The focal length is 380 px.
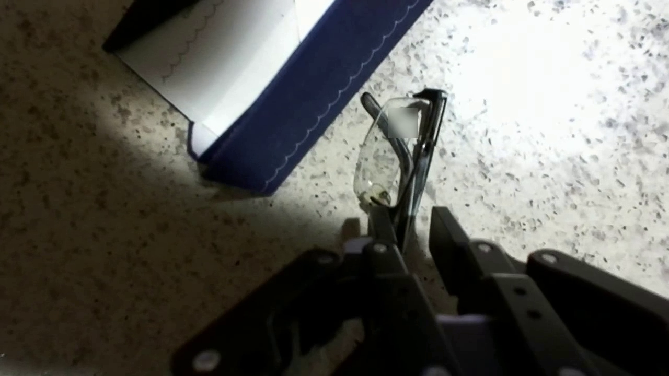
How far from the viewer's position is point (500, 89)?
19.4cm

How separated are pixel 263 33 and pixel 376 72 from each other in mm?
64

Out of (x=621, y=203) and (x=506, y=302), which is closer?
(x=506, y=302)

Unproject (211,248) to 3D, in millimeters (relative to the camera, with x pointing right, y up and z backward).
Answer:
(-72, -34, -219)

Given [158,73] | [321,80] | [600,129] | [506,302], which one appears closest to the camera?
[506,302]

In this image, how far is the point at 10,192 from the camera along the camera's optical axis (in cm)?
23.3

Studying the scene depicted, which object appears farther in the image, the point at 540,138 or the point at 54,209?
the point at 54,209

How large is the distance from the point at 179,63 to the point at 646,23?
0.237m

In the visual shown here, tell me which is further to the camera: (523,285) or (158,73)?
(158,73)

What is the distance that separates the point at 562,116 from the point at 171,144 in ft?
0.684

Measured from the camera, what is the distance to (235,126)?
0.157 m

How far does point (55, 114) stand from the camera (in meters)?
0.225

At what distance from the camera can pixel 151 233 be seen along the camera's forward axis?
0.223 m

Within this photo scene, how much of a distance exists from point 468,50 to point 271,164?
0.114m

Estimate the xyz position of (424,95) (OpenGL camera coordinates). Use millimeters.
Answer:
(44, 48, -196)

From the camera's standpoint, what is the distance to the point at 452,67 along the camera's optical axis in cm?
19.6

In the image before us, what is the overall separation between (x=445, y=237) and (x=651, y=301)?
0.204 feet

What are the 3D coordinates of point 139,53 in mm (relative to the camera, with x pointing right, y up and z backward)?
(-110, 75, -213)

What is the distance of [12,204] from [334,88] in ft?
0.693

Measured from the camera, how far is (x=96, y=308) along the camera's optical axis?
9.12 inches

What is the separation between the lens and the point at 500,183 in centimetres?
19.7

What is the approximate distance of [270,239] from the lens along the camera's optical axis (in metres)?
0.214

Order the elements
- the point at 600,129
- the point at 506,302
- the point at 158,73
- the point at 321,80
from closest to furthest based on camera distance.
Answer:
the point at 506,302 < the point at 321,80 < the point at 600,129 < the point at 158,73
